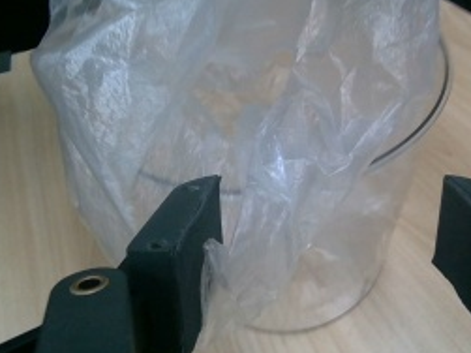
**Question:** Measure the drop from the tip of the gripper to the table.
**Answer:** 17.0 centimeters

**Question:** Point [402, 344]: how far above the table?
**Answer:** 0.0 centimeters

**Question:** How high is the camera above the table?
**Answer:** 26.1 centimeters

